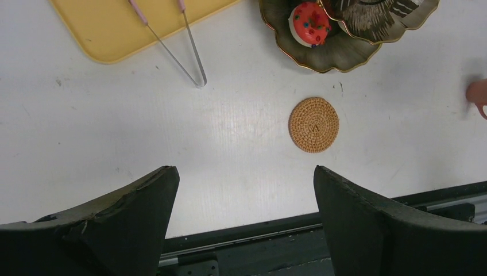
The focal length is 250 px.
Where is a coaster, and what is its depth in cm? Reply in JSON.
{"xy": [313, 124], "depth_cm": 44.6}
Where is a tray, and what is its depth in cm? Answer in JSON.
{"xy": [109, 26], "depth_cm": 34.7}
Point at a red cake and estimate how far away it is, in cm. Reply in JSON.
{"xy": [310, 23], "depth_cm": 38.4}
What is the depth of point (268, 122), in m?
0.427
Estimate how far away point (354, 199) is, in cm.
9.2
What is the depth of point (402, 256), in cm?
6.4
